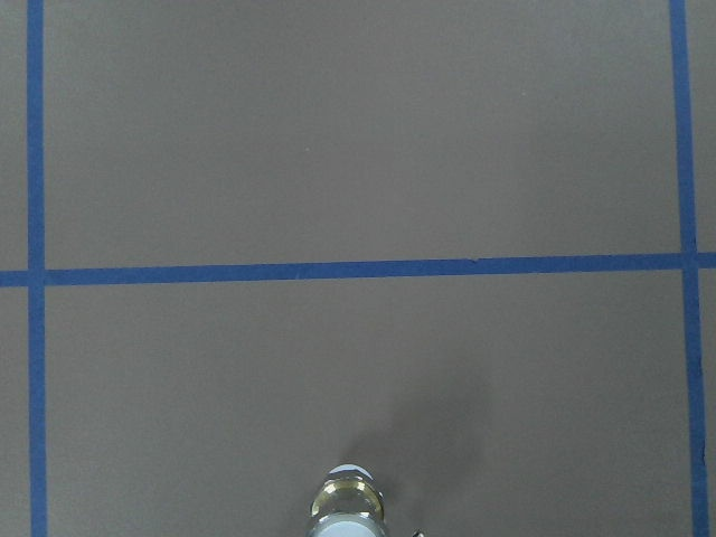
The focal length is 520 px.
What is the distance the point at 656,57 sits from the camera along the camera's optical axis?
0.312 meters

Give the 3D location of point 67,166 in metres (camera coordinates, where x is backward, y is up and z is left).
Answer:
(-0.310, 0.062, 0.173)

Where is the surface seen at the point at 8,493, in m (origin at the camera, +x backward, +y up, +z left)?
(-0.308, -0.134, 0.209)

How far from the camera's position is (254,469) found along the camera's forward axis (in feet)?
1.011

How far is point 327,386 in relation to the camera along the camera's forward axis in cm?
30.9

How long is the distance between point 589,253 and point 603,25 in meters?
0.138

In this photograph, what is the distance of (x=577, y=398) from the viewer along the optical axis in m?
0.309

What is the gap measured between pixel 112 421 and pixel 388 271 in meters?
0.187

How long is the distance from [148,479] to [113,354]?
77 mm

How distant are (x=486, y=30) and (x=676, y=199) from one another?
0.153 meters

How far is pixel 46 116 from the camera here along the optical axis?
0.309 metres

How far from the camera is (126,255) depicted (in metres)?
0.310

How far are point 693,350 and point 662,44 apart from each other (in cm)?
18.6

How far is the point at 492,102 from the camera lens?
31.2cm

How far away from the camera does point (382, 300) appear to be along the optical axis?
31.0 centimetres

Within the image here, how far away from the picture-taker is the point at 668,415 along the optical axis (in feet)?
1.012

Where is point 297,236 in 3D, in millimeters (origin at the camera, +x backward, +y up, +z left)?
(-310, 20, 37)

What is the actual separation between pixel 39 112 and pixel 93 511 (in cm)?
24.1
